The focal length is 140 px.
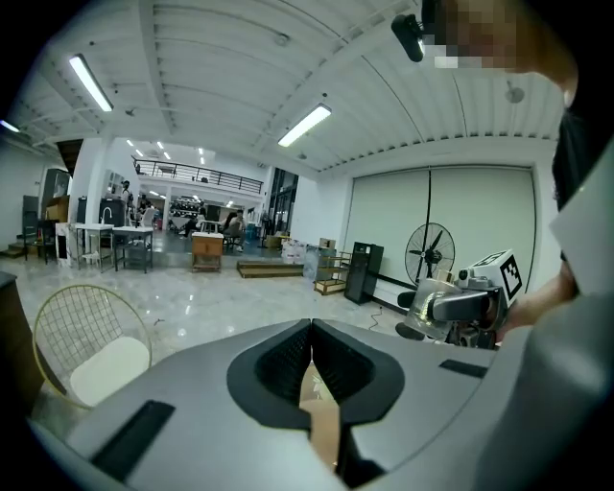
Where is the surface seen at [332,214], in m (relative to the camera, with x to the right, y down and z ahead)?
(0.569, -0.820, 3.590)

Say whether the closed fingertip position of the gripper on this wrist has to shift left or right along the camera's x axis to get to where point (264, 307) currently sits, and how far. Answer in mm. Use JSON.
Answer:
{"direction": "left", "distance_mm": 632}

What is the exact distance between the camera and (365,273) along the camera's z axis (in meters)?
2.292

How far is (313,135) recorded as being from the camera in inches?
90.45

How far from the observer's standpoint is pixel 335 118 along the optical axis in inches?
69.69

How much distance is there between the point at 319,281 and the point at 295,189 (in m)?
4.228

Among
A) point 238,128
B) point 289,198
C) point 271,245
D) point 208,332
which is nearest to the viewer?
point 208,332

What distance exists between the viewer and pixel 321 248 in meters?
3.134

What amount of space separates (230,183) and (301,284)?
6.420m

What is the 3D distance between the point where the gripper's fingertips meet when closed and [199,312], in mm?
1953

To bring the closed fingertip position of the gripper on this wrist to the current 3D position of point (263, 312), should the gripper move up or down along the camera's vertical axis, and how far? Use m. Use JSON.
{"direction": "down", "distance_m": 0.791}

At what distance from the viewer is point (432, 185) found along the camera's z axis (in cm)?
192.6

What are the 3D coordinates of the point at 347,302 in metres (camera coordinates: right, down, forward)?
(0.657, 0.976, 2.386)

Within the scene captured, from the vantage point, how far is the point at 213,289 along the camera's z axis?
199.7 cm

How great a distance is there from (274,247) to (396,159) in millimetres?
4558

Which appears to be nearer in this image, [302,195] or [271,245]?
[302,195]

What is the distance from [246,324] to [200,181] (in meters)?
7.546

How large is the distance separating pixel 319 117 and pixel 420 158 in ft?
5.830

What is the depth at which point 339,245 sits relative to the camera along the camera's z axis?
11.187 feet

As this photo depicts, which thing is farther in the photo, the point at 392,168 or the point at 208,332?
the point at 392,168

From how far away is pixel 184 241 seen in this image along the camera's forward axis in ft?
12.046

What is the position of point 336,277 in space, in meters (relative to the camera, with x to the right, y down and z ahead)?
(0.630, 0.745, 3.397)

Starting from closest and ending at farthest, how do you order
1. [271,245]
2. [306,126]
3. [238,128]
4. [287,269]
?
[306,126] → [238,128] → [287,269] → [271,245]

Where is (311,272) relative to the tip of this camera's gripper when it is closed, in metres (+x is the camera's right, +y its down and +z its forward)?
(0.023, 0.543, 3.139)

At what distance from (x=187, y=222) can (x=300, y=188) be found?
4.167m

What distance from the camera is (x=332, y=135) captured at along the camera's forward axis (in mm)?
2224

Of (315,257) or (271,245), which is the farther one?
(271,245)
